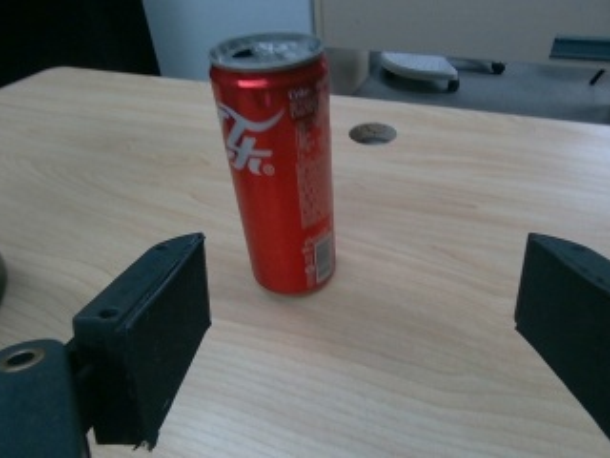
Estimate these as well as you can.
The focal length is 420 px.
- Figure out the depth difference between the surface at 98,60 and the closer surface at 214,422
A: 132 centimeters
B: 30 centimeters
C: 63 centimeters
D: 275 centimeters
- A
- Which has the larger distance to the camera, the surface at 14,231 or the surface at 71,42?
A: the surface at 71,42
B: the surface at 14,231
- A
- How far does the surface at 71,42 sit from the surface at 98,60?
A: 4 centimeters
B: 6 centimeters
C: 9 centimeters
D: 3 centimeters
- C
- Depth estimate for the surface at 239,147, please.
A: 38 centimeters
B: 20 centimeters
- B
